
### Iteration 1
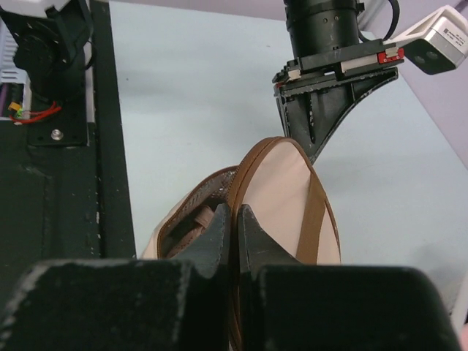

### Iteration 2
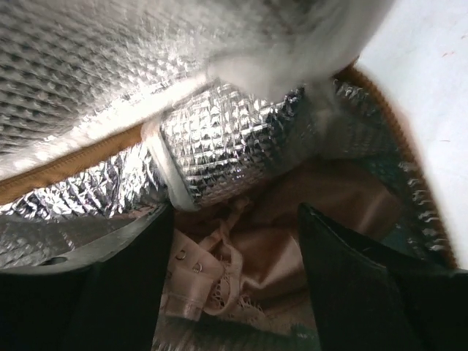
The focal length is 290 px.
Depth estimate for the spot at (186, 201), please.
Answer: Approximately 5.4 inches.
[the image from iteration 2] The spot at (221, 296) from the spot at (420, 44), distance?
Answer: It's about 8.8 inches.
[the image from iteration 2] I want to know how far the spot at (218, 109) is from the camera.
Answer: I'd say 5.2 inches.
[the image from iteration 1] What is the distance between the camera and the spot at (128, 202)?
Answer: The camera is 14.7 inches from the spot at (128, 202).
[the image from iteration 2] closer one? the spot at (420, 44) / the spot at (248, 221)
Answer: The spot at (248, 221) is nearer.
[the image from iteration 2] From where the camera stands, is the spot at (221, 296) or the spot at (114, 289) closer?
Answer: Pretty sure it's the spot at (114, 289).
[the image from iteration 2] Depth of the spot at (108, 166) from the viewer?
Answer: 5.6 inches or so.
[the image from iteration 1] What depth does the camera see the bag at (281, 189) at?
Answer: Looks like 7.5 inches.
